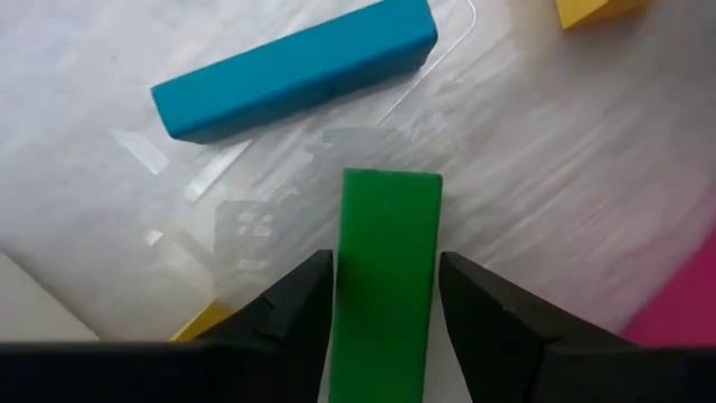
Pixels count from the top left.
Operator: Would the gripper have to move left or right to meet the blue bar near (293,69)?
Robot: I'm going with left.
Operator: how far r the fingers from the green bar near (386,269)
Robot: 1.6 centimeters away.
